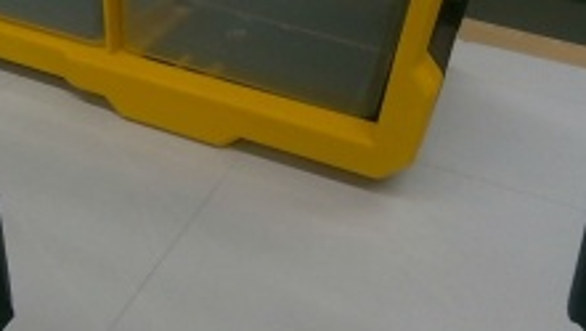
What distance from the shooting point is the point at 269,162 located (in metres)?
0.243

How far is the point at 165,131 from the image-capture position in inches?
9.83

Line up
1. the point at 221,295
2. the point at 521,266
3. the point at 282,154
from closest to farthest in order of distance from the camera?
the point at 221,295 < the point at 521,266 < the point at 282,154

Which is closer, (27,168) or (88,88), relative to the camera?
(27,168)

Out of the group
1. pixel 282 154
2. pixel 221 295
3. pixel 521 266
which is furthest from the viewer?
pixel 282 154

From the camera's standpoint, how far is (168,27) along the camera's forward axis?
0.236 metres

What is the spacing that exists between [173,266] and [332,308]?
0.054m

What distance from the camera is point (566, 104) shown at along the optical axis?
1.047 feet

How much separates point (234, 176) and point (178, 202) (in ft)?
0.091

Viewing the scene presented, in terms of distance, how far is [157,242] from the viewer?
7.81 inches

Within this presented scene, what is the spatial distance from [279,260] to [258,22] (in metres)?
0.091

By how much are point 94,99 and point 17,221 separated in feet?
0.280

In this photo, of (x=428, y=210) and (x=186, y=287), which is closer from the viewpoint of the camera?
(x=186, y=287)

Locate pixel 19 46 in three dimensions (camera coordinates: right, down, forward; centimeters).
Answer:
(-12.5, -5.5, 25.6)

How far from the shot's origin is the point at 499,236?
0.739 ft

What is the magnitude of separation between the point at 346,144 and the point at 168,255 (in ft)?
0.260

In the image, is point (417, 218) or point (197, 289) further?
point (417, 218)

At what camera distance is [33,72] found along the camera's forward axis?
27.5 cm

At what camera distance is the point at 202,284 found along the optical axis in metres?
0.186

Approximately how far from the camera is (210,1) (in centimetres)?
22.4

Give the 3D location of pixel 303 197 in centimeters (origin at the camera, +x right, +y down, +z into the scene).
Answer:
(0.4, 1.3, 22.9)

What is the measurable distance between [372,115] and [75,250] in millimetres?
121

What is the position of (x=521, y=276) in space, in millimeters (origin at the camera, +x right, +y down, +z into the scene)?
(80, 40, 209)
